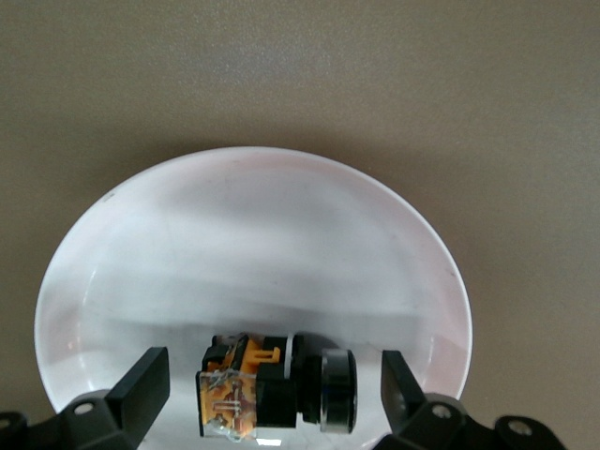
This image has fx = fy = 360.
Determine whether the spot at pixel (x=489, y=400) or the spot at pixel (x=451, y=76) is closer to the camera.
Between the spot at pixel (x=451, y=76) and the spot at pixel (x=489, y=400), the nearer to the camera turns out to be the spot at pixel (x=451, y=76).

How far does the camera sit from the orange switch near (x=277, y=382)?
The camera is separated from the orange switch near (x=277, y=382) by 14.3 centimeters.

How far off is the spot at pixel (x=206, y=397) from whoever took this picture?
The spot at pixel (x=206, y=397) is at a depth of 14.8 centimeters.

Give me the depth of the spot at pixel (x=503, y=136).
The z-distance from the camera to the spot at pixel (x=503, y=136) is 15.2 centimeters.

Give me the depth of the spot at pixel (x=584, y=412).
In this image, the depth of the spot at pixel (x=584, y=412) is roughly 19.5 centimeters.

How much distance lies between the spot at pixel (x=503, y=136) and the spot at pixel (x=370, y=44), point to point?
Straight-line distance, the spot at pixel (x=503, y=136) to the spot at pixel (x=370, y=44): 6.8 centimeters.

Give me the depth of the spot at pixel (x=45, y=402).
Judging by eye, the spot at pixel (x=45, y=402) is 18.0 centimeters from the camera.

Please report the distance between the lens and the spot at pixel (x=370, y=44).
The z-distance from the camera to the spot at pixel (x=370, y=44) is 14.0 centimeters.

